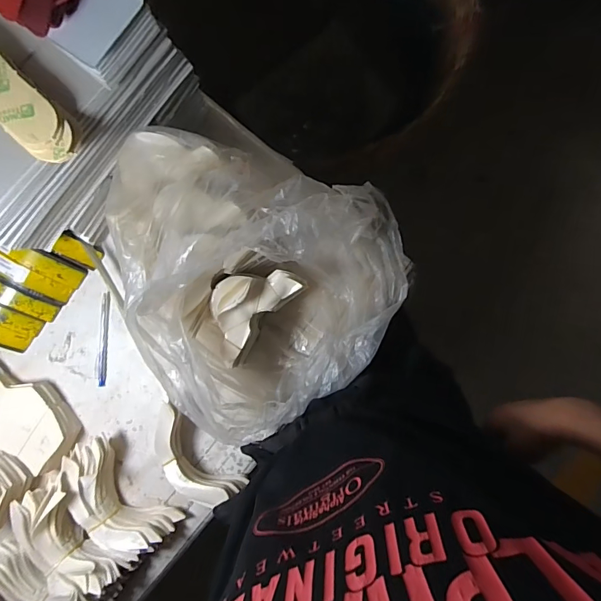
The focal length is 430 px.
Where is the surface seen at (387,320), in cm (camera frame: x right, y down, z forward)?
(11.1, 2.6, 55.0)

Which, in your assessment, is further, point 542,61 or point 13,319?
point 542,61

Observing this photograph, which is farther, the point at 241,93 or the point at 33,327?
the point at 241,93

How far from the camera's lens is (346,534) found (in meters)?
0.290

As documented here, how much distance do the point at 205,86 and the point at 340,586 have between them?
1390mm

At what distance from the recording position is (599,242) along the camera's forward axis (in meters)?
1.464

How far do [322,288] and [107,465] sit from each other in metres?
0.417

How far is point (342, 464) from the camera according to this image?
372 mm

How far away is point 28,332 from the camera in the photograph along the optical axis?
0.672m

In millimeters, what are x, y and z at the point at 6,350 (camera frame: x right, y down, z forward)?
(-463, 79, 678)

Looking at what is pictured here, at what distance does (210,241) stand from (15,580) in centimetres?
54.5

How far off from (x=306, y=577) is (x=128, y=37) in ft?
1.778

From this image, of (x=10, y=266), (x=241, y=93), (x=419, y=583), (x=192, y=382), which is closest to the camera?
(x=419, y=583)

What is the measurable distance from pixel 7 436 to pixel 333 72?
1.339 metres

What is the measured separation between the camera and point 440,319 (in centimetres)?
168.6

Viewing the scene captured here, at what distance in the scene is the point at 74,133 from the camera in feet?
1.610

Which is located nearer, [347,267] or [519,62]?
[347,267]

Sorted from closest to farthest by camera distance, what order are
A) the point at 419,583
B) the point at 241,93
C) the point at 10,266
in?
the point at 419,583 → the point at 10,266 → the point at 241,93

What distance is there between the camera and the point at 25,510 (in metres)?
0.581

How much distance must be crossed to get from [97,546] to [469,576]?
612mm

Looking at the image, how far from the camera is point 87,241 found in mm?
647

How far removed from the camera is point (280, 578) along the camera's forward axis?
282 mm

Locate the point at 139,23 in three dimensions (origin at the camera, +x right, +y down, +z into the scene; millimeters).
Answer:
(-177, -304, 472)
